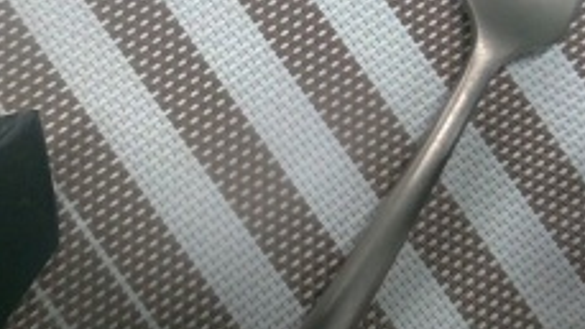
Operator: How far back from the lens is the spot at pixel (371, 253)? No need to be exact.
Robot: I'd estimate 10 centimeters.
Operator: How far back from the lens is the spot at pixel (435, 14)? No need to be exact.
Robot: I'd estimate 10 centimeters.
Operator: How far back from the lens is the spot at pixel (376, 251)? No need to be exact.
Robot: I'd estimate 10 centimeters.
Operator: How far back from the lens is the spot at pixel (478, 190)? No need to be exact.
Robot: I'd estimate 10 centimeters.
Operator: How far back from the lens is the spot at pixel (453, 87)? No need to be exact.
Robot: I'd estimate 10 centimeters.
Operator: How far back from the lens is the spot at pixel (272, 179)? No need to be exact.
Robot: I'd estimate 10 centimeters.
Operator: Guess how far the spot at pixel (57, 59) is from the lens. No need to be exact.
Robot: That's 10 centimeters.
Operator: Work out how far the spot at pixel (272, 179) is from the spot at pixel (371, 253). No need to be exact.
Robot: approx 2 centimeters
